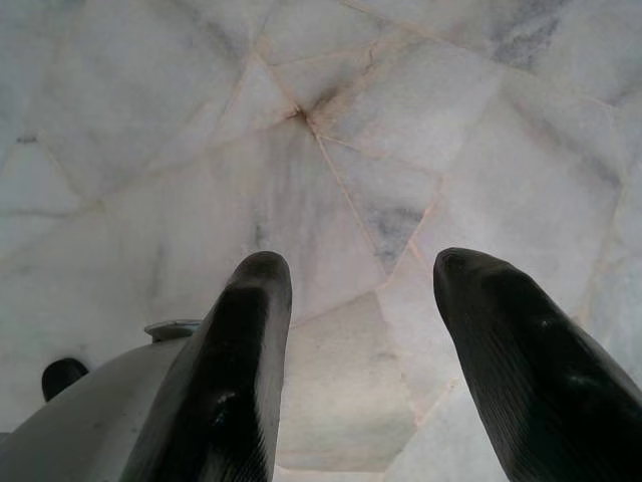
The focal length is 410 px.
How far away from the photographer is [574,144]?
0.686 metres

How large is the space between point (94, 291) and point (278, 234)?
30.9 centimetres

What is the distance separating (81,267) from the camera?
25.56 inches

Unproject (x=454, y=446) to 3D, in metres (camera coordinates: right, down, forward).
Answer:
(0.216, 0.333, 0.636)

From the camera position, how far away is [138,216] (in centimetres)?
65.9

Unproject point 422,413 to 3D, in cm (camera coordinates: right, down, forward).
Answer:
(16.5, 28.0, 63.8)

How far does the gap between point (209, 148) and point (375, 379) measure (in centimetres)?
46.6

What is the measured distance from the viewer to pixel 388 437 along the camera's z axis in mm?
634

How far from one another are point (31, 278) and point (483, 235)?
740mm

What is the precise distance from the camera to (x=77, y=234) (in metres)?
0.654

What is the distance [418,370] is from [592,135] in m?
0.502

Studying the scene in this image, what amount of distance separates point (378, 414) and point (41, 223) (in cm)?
62.8

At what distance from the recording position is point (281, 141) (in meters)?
0.674

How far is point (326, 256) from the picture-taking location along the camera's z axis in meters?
0.657

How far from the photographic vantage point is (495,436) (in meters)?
0.075

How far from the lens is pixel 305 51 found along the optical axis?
0.689 meters

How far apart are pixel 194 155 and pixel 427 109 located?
0.403 m

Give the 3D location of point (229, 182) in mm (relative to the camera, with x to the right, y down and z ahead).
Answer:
(-150, -91, 666)
